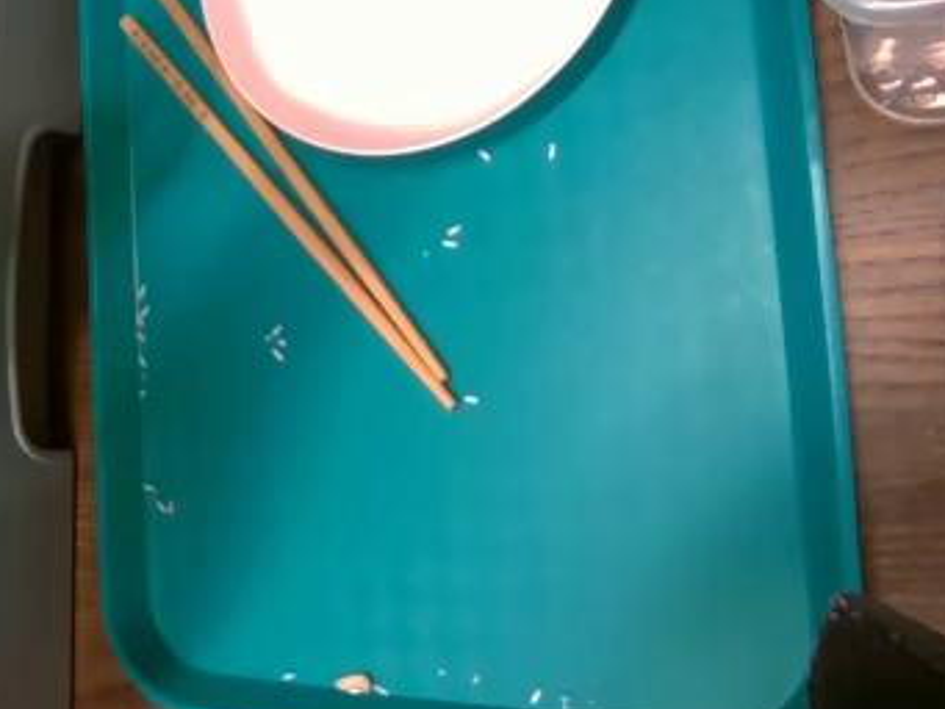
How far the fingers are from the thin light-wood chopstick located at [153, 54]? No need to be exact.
365 millimeters
